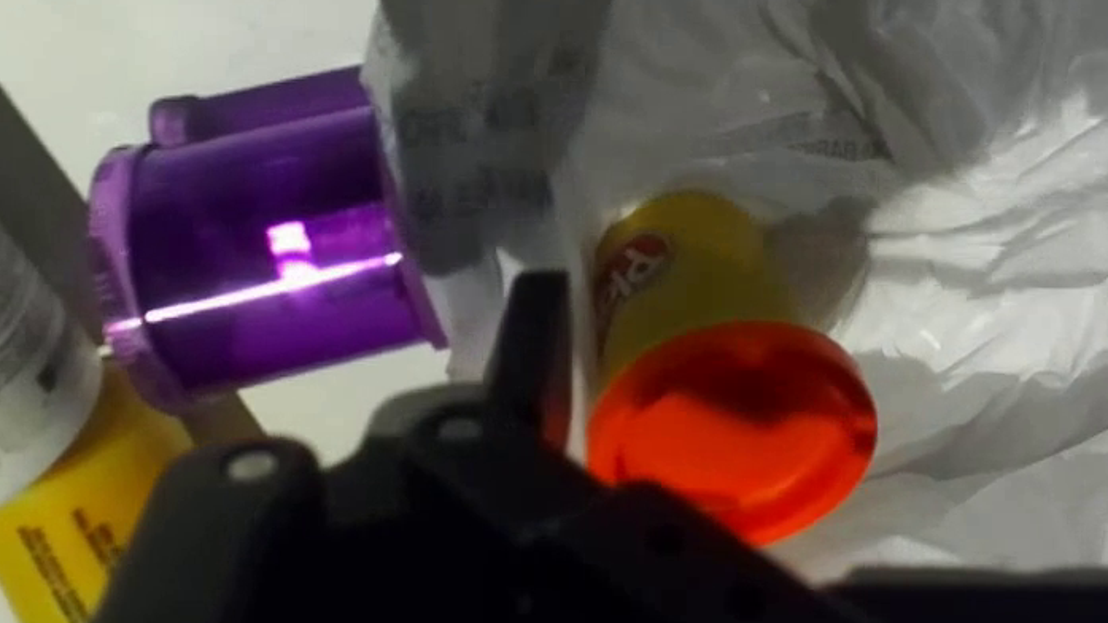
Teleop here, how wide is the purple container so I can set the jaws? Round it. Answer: 5 cm
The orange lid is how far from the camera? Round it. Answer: 20 cm
